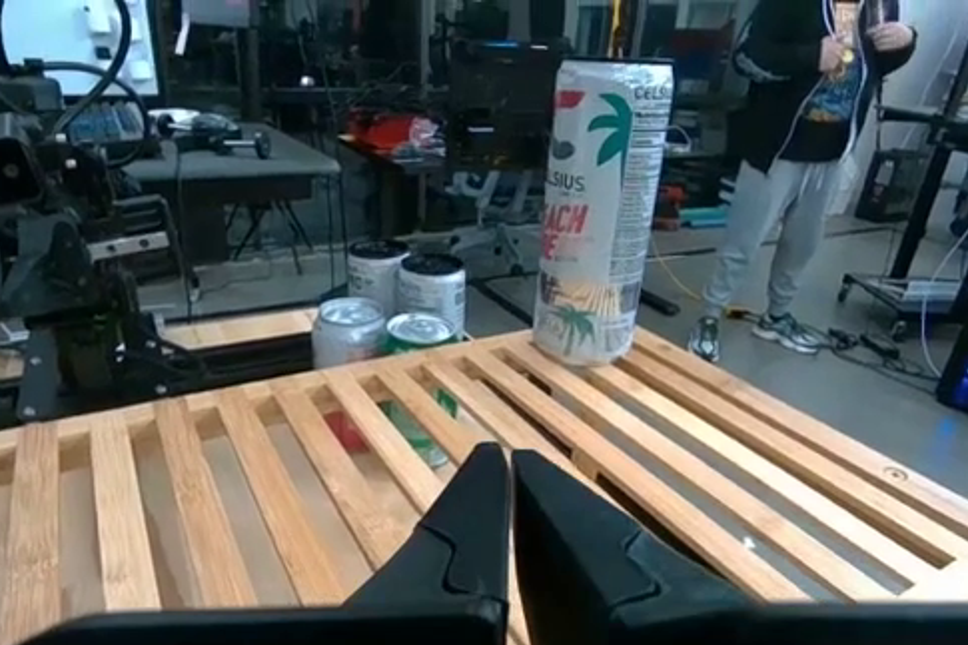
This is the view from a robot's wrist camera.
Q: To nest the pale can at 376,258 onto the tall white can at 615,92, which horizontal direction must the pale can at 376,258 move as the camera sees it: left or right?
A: right
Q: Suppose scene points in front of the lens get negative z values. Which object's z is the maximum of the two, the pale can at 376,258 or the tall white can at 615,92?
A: the tall white can
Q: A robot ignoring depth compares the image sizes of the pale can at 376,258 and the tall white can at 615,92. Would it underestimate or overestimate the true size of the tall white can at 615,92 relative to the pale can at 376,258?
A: overestimate
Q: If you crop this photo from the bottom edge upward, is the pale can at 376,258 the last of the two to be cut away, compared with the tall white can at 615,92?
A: no
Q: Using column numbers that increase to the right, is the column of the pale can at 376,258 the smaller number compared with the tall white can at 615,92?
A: yes
